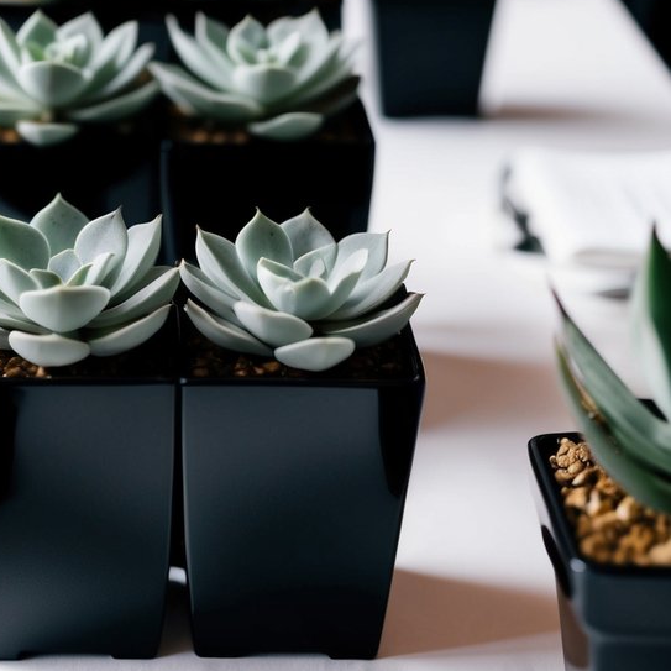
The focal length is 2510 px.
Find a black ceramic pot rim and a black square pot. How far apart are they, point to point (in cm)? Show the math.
Black ceramic pot rim: at (59, 377), depth ~ 89.6 cm
Black square pot: at (297, 503), depth ~ 90.6 cm
Gap in the image plane ~ 9.7 cm
Depth gap = 90.6 - 89.6 = 1.0 cm
Distance = sqrt(gap in the image plane**2 + depth gap**2) = sqrt(9.7**2 + 1.0**2) = 9.8 cm
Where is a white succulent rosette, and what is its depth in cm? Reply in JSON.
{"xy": [59, 284], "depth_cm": 92.0}
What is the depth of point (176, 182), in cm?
114.3
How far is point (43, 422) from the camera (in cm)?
89.1
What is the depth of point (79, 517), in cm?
90.6
